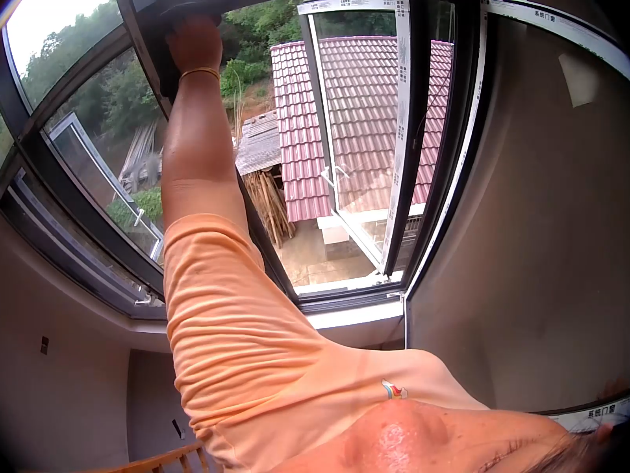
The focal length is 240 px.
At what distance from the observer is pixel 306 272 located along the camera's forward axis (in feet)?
24.179

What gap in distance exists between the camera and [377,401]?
176 millimetres

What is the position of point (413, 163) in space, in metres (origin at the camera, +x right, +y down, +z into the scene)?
(0.310, -0.228, 0.694)

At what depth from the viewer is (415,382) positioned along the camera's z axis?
213 mm

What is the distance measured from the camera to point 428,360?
259mm

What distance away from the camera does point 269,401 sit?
0.451ft

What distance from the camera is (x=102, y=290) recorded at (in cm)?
92.9

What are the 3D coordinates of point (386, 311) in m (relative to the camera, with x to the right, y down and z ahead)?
(0.386, 0.400, 1.208)

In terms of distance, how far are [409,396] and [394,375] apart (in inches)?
1.25

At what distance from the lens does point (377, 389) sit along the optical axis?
18.6 cm

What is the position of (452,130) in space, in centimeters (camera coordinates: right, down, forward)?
(36.4, -27.8, 51.7)

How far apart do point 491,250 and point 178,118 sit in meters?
0.862

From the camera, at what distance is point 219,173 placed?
23.3cm

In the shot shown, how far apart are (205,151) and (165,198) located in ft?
0.213

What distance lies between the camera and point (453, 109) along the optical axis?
1.560ft
